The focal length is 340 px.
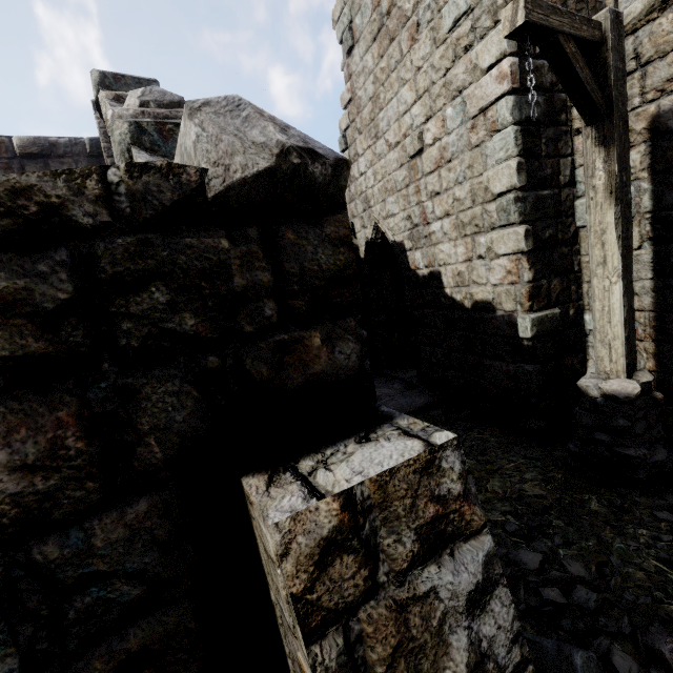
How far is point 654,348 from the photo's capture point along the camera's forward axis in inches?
175

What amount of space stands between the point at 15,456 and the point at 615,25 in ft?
17.4

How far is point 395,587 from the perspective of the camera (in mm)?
1122

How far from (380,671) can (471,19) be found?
668 centimetres

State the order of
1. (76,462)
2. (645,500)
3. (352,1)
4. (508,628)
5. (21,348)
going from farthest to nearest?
1. (352,1)
2. (645,500)
3. (508,628)
4. (76,462)
5. (21,348)

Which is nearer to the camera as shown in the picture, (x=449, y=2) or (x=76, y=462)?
(x=76, y=462)

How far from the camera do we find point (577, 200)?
4891mm

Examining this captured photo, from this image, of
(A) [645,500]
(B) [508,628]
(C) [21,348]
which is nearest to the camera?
(C) [21,348]

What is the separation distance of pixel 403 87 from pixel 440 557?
7.41 m

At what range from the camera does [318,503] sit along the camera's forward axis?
42.6 inches

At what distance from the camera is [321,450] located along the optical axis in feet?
4.59

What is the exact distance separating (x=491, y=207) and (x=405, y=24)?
3727 millimetres

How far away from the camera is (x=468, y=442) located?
17.1 feet

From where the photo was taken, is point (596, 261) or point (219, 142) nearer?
point (219, 142)

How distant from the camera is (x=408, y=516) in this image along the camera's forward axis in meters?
1.18

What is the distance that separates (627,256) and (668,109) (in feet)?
6.24

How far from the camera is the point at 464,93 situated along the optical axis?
196 inches

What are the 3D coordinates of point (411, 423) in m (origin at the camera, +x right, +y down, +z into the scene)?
(0.33, 0.38, 1.49)

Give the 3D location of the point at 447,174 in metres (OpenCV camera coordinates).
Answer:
(1.87, -2.74, 5.67)

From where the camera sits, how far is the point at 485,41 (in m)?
4.43

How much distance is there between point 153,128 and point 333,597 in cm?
276

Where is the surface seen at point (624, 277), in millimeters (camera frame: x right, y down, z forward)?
(2985, -617, 3492)

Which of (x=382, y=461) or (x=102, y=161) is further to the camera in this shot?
(x=102, y=161)
